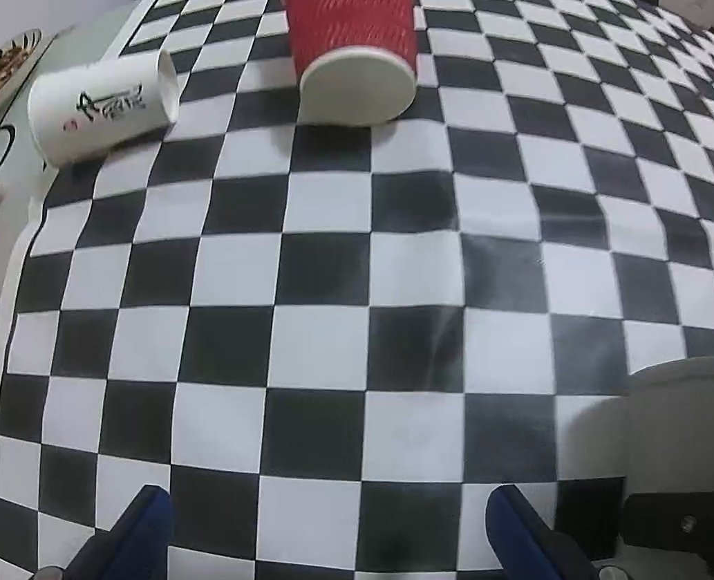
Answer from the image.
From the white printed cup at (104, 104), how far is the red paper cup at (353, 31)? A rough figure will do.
It's about 15 centimetres.
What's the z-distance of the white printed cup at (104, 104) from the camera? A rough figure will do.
21 centimetres or so.
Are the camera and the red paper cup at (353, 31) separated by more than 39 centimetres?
No.
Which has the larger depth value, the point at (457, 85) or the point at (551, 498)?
That would be the point at (457, 85).
